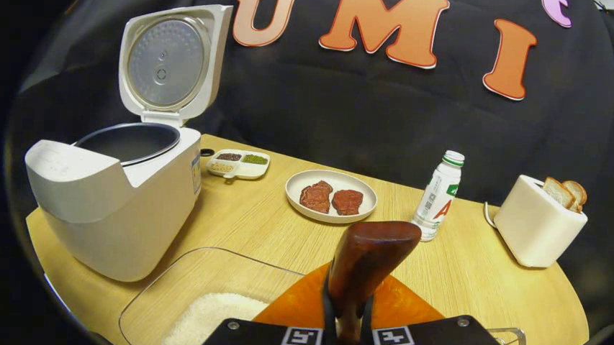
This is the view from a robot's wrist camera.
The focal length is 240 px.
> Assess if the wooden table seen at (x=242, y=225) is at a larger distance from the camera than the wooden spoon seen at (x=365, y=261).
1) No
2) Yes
2) Yes
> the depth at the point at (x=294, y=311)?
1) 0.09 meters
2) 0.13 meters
1) 0.09 meters
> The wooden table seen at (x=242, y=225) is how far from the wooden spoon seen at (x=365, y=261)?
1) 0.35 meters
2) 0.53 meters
1) 0.35 meters
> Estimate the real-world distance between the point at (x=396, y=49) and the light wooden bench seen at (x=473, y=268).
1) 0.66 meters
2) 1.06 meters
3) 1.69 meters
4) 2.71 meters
1) 0.66 meters
